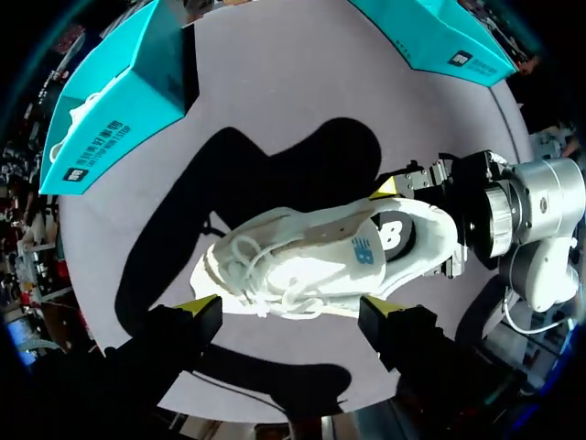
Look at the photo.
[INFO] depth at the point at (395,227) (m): 0.201
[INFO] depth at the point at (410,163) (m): 0.235
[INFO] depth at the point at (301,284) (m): 0.153
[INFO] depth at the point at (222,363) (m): 0.259
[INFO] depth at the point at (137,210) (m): 0.248
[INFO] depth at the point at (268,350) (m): 0.255
